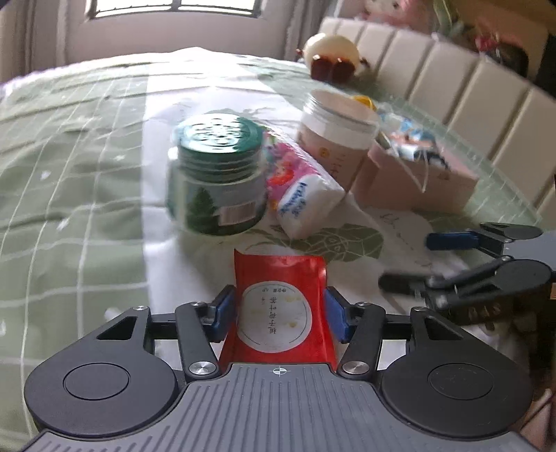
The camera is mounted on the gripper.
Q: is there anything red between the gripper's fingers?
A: Yes, there's a flat red item between them.
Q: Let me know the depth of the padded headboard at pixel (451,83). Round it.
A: About 58 cm.
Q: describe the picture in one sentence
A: A black two-fingered gripper is at a flat red item with a pale centre, on a surface with white dashed lines, with a green-topped round container and other items behind it.
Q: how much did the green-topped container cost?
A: Can't tell its price from the photo.
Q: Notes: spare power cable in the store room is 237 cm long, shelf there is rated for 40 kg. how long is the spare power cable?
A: The spare power cable is 237 cm long.
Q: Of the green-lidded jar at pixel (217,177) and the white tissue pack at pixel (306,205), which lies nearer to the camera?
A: The green-lidded jar.
